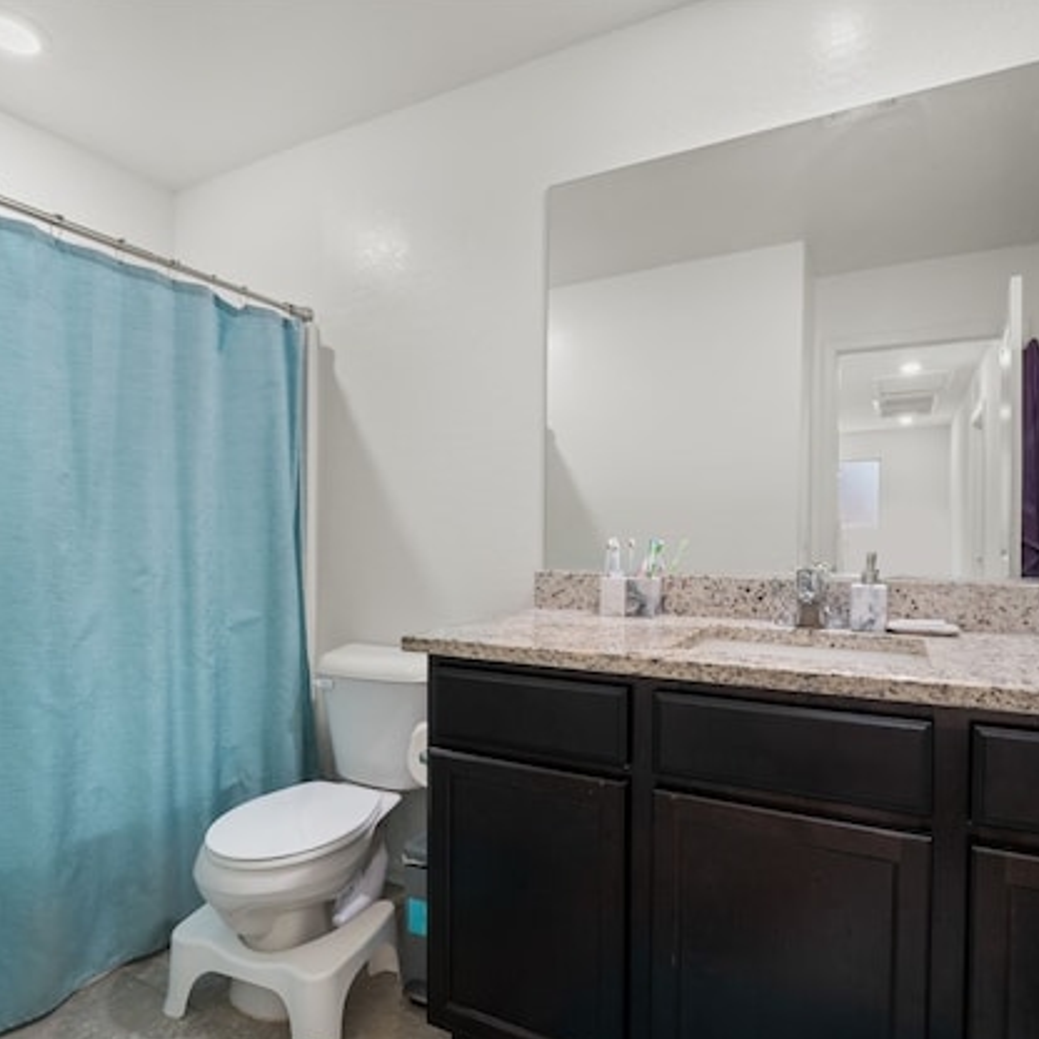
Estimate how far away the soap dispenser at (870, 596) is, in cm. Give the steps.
Endpoints: (869, 552), (869, 632)
Real size ≈ 17.3 cm
Size in pixels = 632 - 552 = 80 px
Focal length ≈ 630 px
Depth = focal length × real size / size in pixels = 630 × 17.3 / 80 = 136.2 cm
